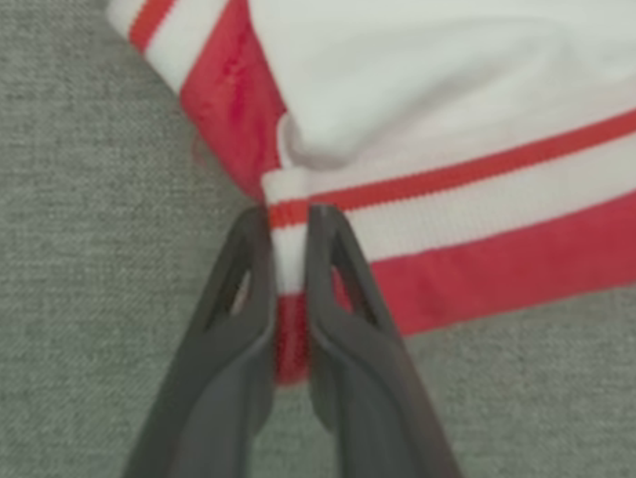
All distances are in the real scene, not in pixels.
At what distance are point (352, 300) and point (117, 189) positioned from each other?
0.052 metres

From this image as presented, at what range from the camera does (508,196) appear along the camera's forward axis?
12.0 centimetres

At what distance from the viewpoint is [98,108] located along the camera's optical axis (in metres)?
0.117

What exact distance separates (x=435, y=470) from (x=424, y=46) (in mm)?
76

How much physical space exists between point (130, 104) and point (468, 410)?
0.082 m

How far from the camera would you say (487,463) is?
126mm

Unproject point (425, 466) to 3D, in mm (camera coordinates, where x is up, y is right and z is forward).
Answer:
(-21, 10, 66)

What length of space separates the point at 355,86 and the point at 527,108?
0.032m

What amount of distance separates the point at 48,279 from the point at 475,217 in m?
0.076

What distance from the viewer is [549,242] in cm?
12.2

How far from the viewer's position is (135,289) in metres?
0.119

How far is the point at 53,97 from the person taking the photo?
116 mm

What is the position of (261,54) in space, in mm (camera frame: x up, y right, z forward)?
(32, -10, 115)

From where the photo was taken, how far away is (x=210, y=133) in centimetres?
11.6

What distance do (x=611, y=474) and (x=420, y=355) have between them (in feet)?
0.135

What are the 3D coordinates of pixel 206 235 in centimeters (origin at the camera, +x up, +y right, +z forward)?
(0.1, -2.0, 12.0)

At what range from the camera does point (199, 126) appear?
116 mm

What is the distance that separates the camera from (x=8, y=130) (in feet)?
0.379
